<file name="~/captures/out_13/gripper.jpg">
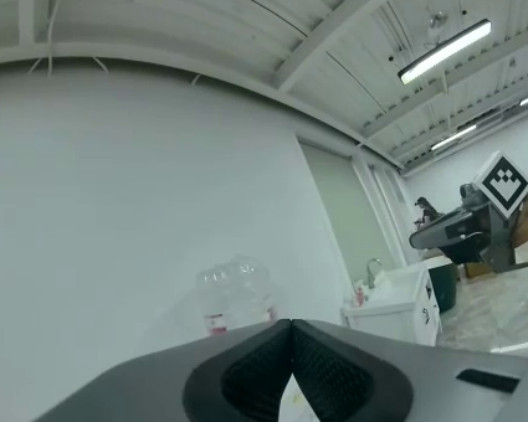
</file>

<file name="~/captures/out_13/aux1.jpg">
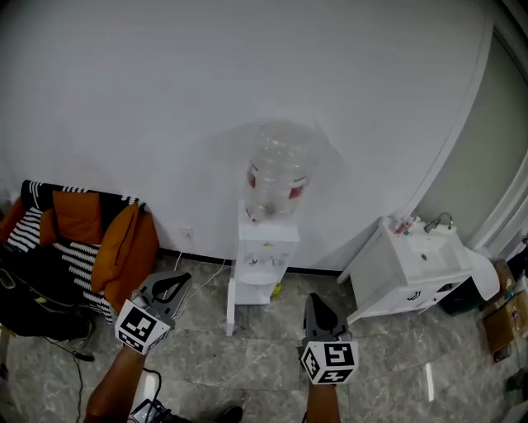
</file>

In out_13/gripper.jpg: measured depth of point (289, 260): 1050 millimeters
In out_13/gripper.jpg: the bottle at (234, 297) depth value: 519 millimeters
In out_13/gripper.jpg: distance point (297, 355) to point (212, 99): 1515 millimeters
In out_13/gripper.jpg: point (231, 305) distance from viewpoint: 512 millimeters
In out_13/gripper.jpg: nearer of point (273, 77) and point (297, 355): Point (297, 355)
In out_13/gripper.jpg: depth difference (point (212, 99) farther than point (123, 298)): 696 millimeters
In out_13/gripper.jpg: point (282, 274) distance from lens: 982 millimeters
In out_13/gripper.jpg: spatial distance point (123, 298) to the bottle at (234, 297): 423 millimeters
